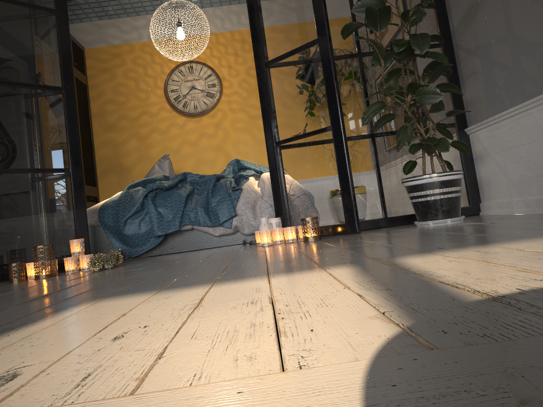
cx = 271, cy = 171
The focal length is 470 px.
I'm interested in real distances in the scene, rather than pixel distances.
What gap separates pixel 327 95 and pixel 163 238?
5.34 ft

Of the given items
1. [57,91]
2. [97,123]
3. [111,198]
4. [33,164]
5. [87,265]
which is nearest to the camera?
[87,265]

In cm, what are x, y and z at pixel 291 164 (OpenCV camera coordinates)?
(13, -5, 308)

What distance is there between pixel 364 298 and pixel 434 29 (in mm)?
2963

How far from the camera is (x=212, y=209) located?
11.6 ft

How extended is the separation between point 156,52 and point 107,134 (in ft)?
3.99

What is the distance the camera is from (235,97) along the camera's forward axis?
5957 millimetres

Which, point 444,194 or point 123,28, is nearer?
point 444,194

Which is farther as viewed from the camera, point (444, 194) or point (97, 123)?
point (97, 123)

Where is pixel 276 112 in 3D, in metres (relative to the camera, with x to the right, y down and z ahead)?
(0.03, -0.40, 3.17)

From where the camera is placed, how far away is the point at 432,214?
8.83 ft

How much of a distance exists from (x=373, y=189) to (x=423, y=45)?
1030mm

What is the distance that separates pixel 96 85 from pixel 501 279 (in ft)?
19.3

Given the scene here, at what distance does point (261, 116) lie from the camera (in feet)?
19.5

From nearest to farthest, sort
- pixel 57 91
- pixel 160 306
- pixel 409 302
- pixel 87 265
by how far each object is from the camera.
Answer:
pixel 409 302 < pixel 160 306 < pixel 87 265 < pixel 57 91

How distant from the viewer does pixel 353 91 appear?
3270mm

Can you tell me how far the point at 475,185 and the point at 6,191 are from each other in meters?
3.01

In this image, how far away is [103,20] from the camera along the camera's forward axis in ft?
19.8

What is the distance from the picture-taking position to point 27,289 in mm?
2044

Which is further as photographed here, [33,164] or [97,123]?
[97,123]

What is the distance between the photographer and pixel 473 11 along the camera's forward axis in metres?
2.97

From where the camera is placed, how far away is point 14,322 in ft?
3.64

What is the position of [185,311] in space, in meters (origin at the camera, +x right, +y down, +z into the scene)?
(-0.17, 0.28, 0.94)
